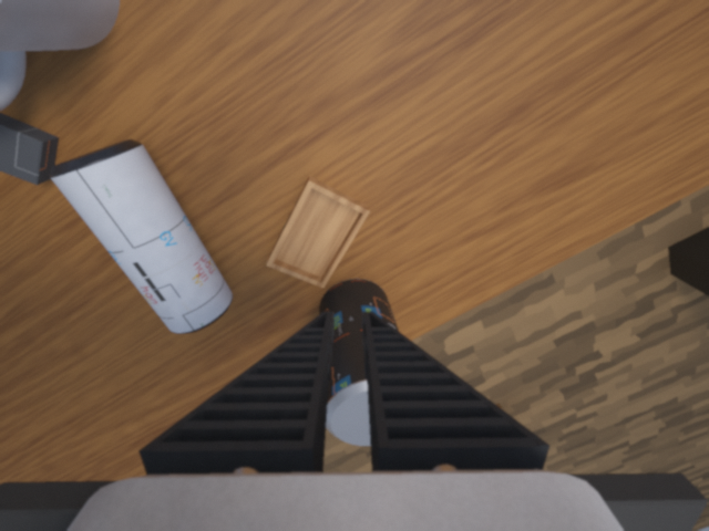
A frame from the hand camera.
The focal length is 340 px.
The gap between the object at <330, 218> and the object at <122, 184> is 35 mm.
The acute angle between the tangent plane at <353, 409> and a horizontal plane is 0°.
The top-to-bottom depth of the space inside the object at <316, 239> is 9 mm.
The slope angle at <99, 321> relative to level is 0°.
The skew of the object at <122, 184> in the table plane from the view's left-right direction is 74°.
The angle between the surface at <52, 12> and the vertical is 2°.
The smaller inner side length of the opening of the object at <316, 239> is 44 mm.
